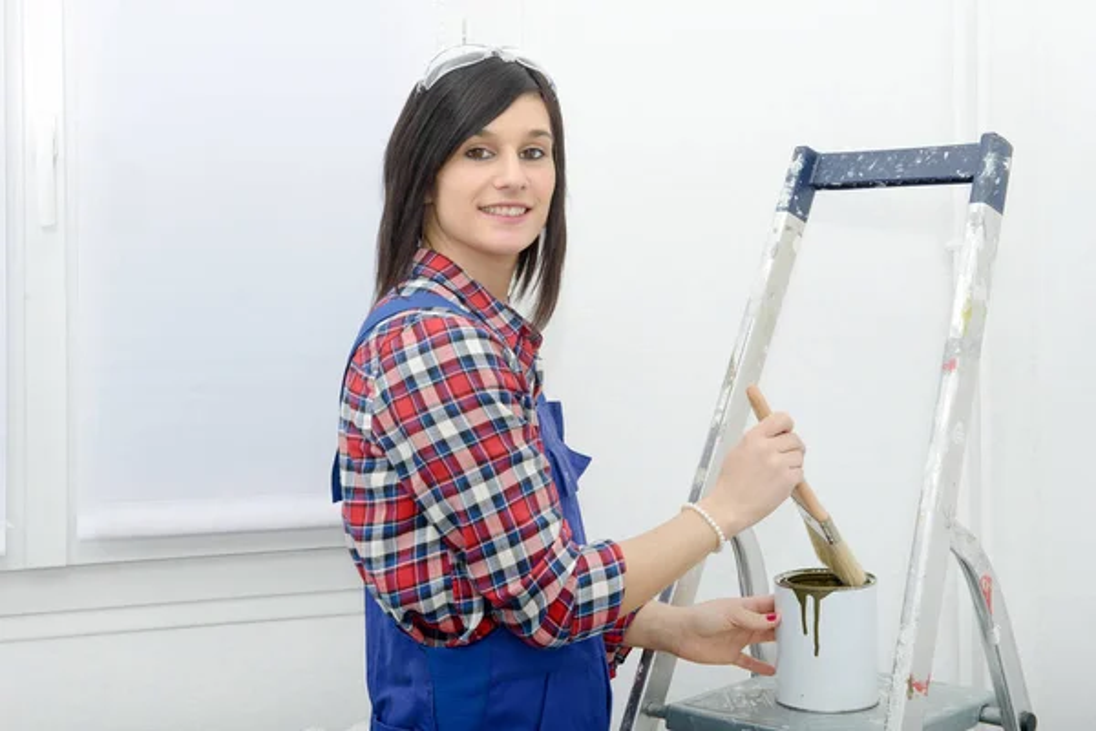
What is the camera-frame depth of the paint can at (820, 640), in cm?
147.0
